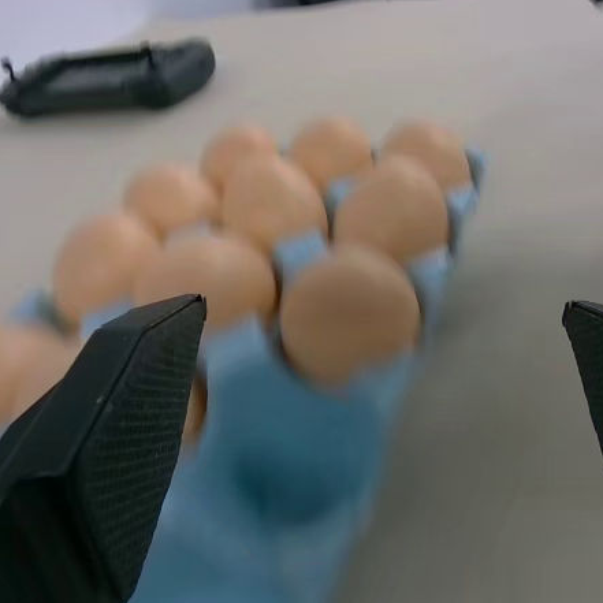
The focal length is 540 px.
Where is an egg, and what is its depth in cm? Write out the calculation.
Pixel: (350, 315)
Edge pixels: (283, 343), (407, 281)
Apparent size = sqrt((407 - 283)**2 + (343 - 281)**2) = 139 px
Real size ~ 4.2 cm
Depth = focal length * real size / apparent size = 540 * 4.2 / 139 = 16.3 cm
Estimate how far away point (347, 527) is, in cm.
13.3
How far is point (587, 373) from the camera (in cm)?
9.5
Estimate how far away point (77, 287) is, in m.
0.188
